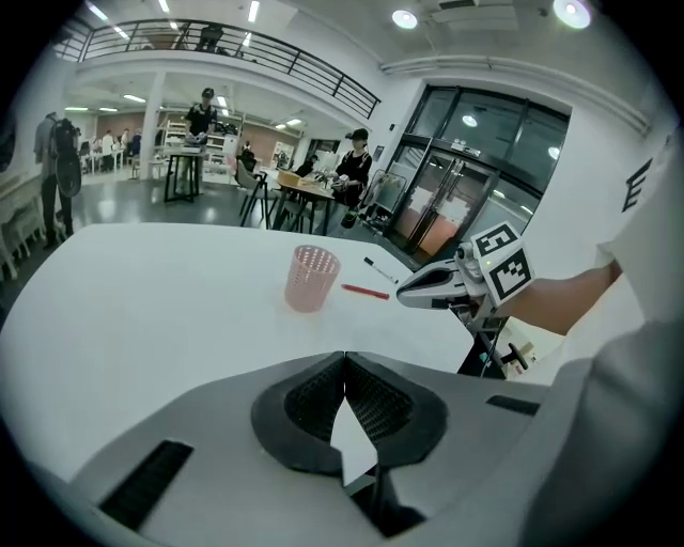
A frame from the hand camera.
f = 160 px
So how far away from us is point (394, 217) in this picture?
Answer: 12.5 ft
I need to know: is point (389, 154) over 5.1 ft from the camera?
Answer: Yes
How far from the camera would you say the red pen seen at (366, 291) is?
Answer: 1.4 ft
